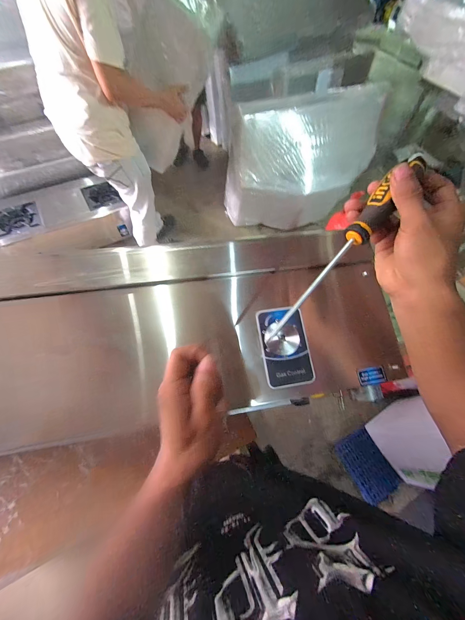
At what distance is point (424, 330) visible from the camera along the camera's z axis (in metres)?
0.262

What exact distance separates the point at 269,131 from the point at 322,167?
0.554m

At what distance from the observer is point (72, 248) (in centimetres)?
201.0

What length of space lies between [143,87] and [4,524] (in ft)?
5.627

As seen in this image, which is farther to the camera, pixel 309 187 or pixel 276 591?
pixel 309 187

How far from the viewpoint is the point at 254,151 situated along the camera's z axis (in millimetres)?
1651

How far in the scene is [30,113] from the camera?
1709 mm

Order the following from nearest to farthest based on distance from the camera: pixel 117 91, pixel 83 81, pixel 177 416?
pixel 177 416 < pixel 83 81 < pixel 117 91

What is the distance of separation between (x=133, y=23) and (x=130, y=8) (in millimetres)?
40

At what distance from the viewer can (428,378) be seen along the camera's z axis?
289 millimetres

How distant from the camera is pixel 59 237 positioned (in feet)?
6.309

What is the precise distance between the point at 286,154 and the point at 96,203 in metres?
1.529

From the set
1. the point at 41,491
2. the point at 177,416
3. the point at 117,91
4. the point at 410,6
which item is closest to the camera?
the point at 177,416

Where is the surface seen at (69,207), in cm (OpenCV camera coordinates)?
(-139.0, -87.4, 198.2)

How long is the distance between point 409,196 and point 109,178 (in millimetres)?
1461

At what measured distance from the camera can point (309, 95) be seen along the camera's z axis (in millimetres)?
1976

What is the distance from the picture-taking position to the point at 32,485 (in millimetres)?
601

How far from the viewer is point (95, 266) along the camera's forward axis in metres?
2.159

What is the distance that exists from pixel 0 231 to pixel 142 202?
3.741 ft

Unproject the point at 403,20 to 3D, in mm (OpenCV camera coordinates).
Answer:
(1188, -2013, 1621)

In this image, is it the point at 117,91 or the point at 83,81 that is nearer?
the point at 83,81

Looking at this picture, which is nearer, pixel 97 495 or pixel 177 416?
pixel 177 416

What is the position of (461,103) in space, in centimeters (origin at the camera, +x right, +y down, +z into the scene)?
(165.5, -149.4, 168.4)
